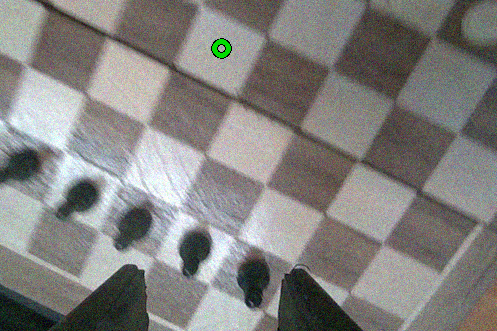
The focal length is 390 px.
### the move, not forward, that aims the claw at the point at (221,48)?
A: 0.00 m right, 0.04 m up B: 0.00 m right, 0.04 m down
A

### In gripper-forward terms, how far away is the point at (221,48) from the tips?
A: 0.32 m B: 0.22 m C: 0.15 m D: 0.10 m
D

